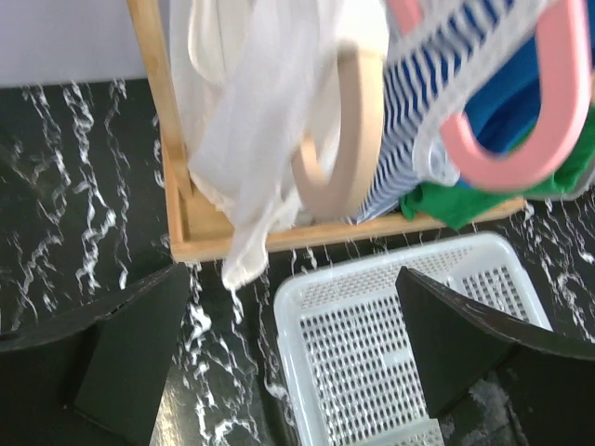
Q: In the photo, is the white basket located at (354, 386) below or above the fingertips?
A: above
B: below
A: B
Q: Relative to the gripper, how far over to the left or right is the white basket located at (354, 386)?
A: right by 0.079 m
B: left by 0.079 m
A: A
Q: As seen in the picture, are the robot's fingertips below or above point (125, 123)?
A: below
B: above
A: A
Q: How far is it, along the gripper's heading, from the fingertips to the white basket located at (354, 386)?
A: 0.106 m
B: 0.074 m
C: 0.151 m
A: B
